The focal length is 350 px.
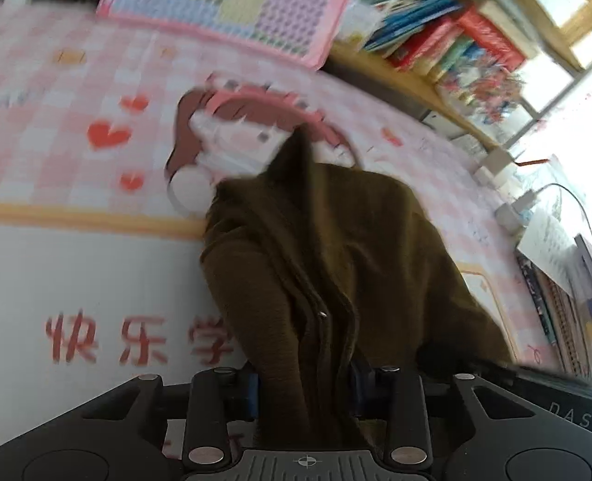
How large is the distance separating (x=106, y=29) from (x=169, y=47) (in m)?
0.084

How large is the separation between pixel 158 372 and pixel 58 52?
0.313m

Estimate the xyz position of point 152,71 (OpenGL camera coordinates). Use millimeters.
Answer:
(-137, 164, -283)

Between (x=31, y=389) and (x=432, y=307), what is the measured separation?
0.202m

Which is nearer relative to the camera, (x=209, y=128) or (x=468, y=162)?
(x=209, y=128)

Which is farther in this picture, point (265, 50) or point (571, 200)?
point (571, 200)

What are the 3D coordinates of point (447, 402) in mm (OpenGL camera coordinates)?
(43, -46, -84)

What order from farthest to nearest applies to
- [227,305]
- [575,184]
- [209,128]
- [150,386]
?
[575,184] → [209,128] → [227,305] → [150,386]

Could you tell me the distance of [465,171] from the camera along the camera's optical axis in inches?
21.41

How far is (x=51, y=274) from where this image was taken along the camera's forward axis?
14.6cm

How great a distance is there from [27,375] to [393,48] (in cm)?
66.5

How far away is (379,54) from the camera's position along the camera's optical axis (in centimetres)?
55.6

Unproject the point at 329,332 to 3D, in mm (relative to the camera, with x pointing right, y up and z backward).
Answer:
(13, -34, -125)

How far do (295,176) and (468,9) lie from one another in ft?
1.934

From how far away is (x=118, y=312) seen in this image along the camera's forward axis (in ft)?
0.510

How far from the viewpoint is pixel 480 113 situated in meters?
0.622

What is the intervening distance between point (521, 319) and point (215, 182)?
1.271ft

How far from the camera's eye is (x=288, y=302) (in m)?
0.131

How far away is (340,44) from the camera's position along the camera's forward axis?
1.564ft

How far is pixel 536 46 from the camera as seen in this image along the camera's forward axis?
514 millimetres

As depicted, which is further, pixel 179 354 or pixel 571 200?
pixel 571 200

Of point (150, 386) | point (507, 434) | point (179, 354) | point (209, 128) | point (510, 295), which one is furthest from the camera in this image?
point (510, 295)

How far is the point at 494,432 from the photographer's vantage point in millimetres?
57
